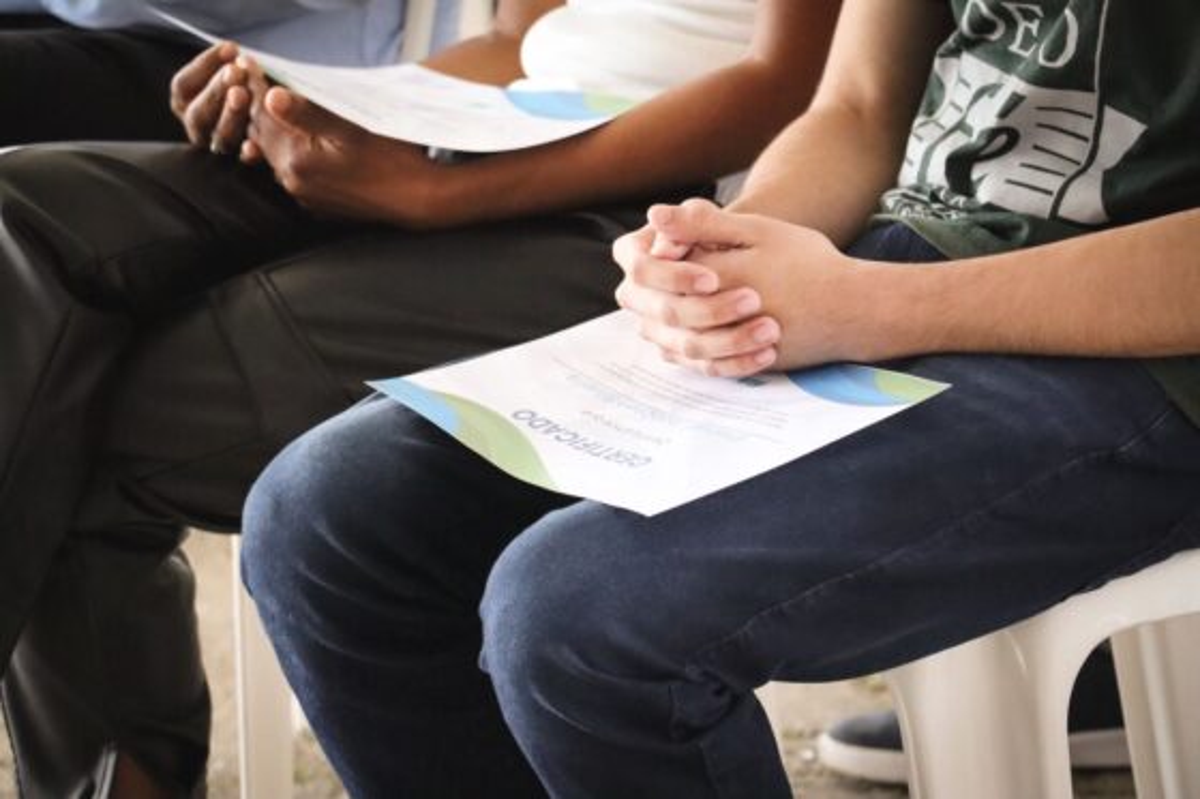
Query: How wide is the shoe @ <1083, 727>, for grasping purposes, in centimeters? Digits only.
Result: 8.5
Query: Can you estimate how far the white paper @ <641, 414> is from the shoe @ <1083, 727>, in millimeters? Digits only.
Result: 749
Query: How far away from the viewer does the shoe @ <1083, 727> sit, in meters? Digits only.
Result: 1.968
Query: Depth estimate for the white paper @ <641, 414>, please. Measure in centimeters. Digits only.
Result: 137.2
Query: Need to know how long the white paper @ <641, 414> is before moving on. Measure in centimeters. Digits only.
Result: 32.1
